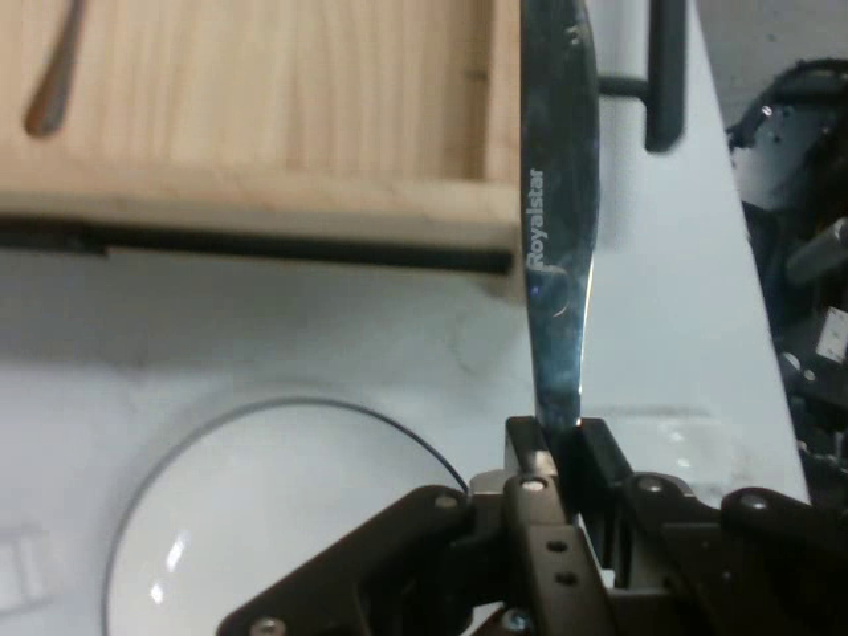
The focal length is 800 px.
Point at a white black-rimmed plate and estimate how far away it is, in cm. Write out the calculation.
Pixel: (266, 530)
Endpoints: (108, 594), (389, 424)
Span in pixels = sqrt((389 - 108)**2 + (594 - 424)**2) = 328 px
Real span ~ 14.4 cm
Distance from the camera = focal length * real span / span in pixels = 800 * 14.4 / 328 = 35.1 cm
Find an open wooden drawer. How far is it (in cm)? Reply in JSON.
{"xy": [266, 199], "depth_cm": 29.7}
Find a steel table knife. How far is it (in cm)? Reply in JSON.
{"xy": [557, 225], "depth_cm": 17.2}
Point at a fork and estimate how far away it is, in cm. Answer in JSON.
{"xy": [53, 80], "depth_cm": 43.2}
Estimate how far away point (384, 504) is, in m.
0.376
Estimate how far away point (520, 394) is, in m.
0.387
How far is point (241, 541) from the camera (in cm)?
37.7
